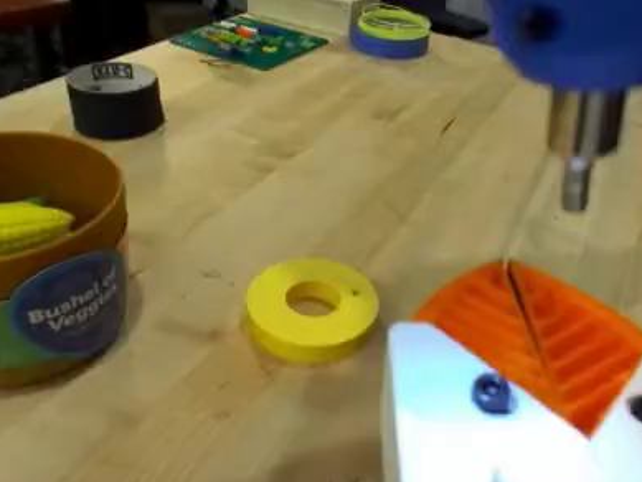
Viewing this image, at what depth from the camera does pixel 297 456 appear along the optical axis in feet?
1.06

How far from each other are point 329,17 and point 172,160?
0.45m

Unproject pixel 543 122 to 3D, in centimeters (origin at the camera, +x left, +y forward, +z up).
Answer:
(-26.9, 71.0, 14.2)

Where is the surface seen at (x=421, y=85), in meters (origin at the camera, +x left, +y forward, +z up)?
(-0.133, 0.785, 0.205)

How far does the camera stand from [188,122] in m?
0.65

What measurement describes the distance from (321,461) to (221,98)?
0.49 meters

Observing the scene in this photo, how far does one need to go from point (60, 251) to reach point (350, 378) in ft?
0.58

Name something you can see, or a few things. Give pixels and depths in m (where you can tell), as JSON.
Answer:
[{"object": "small blue screw", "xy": [492, 392]}, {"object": "black tape roll", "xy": [116, 98], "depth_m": 0.580}, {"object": "orange wedge", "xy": [550, 339]}]

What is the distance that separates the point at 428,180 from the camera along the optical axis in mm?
576

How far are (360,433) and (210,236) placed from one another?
21.3 centimetres

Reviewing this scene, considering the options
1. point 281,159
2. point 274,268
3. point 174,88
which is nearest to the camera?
point 274,268

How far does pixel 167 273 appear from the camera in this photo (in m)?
0.44

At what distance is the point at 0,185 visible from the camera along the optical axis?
0.40 m

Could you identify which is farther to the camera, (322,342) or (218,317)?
(218,317)

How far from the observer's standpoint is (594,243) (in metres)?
0.50

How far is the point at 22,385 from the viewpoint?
350 millimetres

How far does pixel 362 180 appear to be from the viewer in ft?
1.86

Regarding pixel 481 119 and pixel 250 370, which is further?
pixel 481 119
